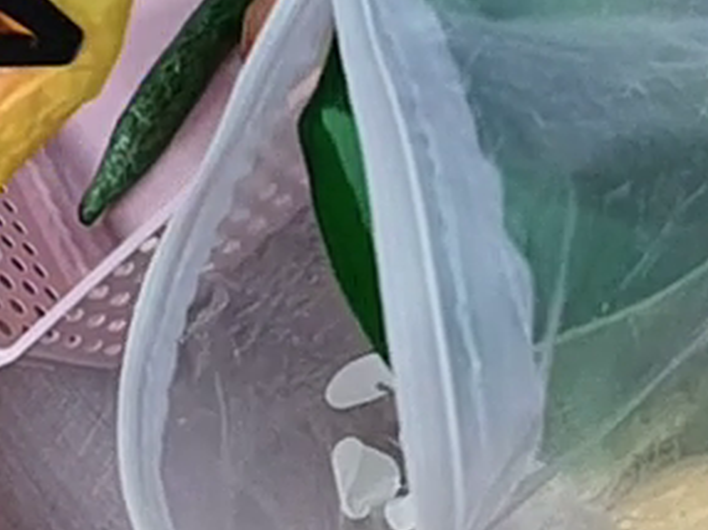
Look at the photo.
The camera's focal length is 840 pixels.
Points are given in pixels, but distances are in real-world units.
the spot at 199,50–the spot at 120,152 distance:
0.06 m.
the spot at 199,50 depth (from camera):
0.39 m.
viewer distance to the spot at 82,40:
0.27 m.
distance from the spot at 92,318 to the spot at 102,511:
0.10 m.
estimated depth of the spot at 120,152:
0.40 m.
closer to viewer the spot at 92,318 vs the spot at 87,63:
The spot at 87,63.
